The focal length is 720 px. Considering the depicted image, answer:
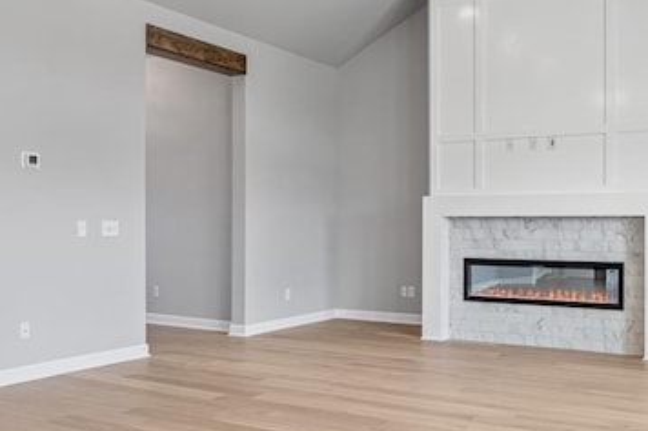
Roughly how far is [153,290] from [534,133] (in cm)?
443

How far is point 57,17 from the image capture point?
5282 millimetres

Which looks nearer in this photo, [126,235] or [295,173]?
[126,235]

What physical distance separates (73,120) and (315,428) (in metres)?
3.05

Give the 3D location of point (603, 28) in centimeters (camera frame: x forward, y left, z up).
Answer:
(586, -231, 154)

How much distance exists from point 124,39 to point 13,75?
1068 mm

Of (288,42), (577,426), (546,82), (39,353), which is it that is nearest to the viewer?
(577,426)

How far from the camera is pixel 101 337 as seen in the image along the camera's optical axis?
5596 millimetres

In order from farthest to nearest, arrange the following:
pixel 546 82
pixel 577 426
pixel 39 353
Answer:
pixel 546 82
pixel 39 353
pixel 577 426

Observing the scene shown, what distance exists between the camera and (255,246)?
7163 mm

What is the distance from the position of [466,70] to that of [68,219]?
3.63m

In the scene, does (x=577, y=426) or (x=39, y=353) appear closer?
(x=577, y=426)

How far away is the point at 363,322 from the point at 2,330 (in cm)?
397

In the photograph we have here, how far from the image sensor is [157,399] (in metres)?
4.44

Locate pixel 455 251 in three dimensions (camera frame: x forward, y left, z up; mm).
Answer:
(6715, -1247, -344)

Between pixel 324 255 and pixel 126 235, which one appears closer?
pixel 126 235

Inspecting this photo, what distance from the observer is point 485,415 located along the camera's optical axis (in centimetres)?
395

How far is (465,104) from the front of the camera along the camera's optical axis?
6.48m

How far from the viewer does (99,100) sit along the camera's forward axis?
18.3 feet

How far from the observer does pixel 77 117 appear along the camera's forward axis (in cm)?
542

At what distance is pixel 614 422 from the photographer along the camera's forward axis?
148 inches

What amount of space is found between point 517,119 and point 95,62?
3514 mm

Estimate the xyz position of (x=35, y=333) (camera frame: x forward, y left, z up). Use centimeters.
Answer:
(510, 203, -83)
